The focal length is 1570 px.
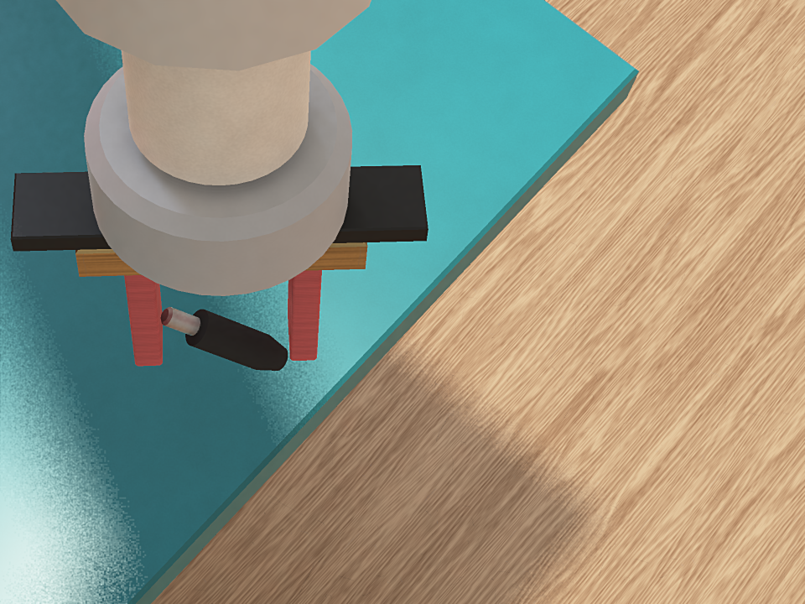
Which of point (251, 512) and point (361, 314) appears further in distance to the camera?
point (251, 512)

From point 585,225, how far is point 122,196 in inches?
43.96

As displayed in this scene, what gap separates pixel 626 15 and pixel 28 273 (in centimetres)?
101.4

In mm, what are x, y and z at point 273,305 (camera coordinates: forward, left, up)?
(664, 54, -2)

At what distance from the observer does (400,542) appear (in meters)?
1.303

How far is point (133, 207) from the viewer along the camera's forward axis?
0.359 meters

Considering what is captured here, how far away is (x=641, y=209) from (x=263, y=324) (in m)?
0.859

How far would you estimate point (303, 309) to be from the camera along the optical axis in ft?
1.396

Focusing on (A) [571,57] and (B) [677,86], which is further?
(B) [677,86]

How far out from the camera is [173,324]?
43.7 centimetres

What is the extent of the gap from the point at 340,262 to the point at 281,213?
48mm

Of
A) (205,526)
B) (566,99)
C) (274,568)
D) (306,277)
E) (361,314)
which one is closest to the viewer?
(306,277)

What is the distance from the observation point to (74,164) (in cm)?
68.0

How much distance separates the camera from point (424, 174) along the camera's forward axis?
0.700 metres

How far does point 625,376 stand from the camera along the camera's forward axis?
1392mm

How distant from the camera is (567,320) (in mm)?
1408

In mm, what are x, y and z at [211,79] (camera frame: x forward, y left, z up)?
(328, 40, 47)

